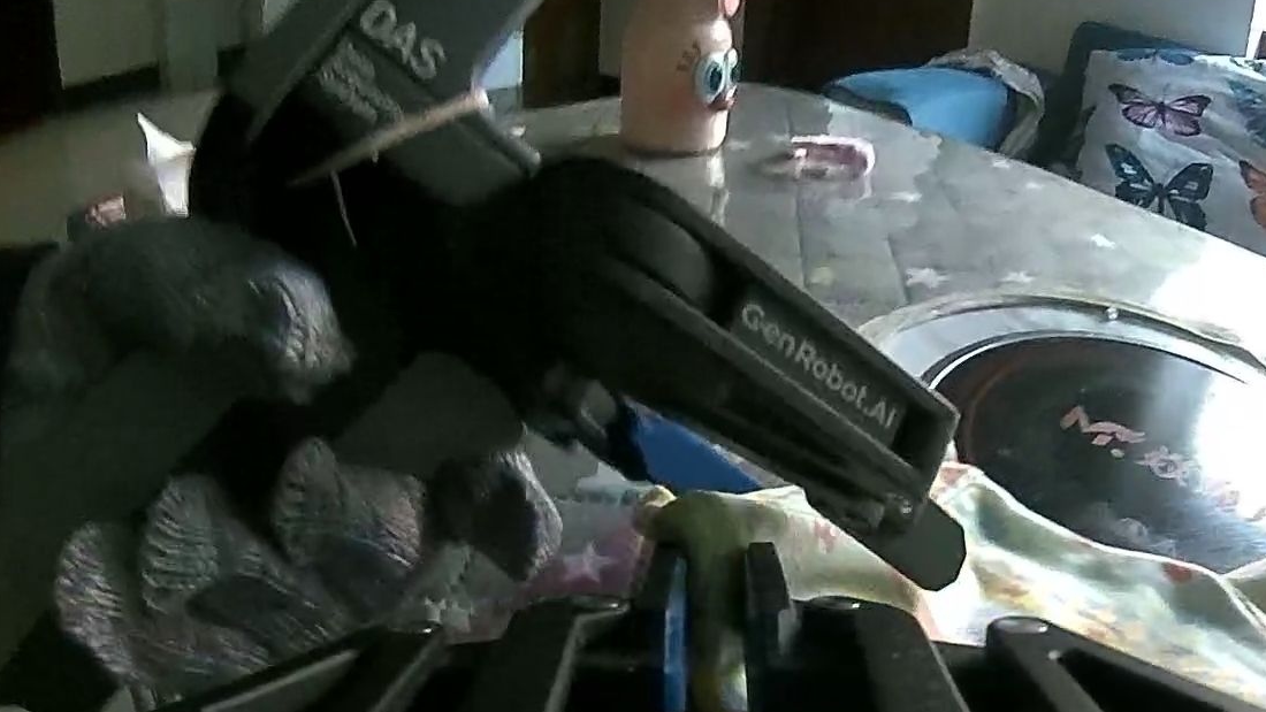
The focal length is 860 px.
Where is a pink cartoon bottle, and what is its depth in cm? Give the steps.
Location: (683, 56)
Endpoints: (622, 48), (739, 58)
Apparent span = √((739 − 622)² + (58 − 48)²) = 117 px
True span ≈ 9.0 cm
Distance = focal length × true span / apparent span = 860 × 9.0 / 117 = 66.2 cm
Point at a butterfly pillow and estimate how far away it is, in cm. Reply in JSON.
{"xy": [1218, 148], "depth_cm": 144.6}
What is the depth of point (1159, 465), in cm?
32.7
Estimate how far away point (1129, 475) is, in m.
0.32
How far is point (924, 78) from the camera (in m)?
1.66
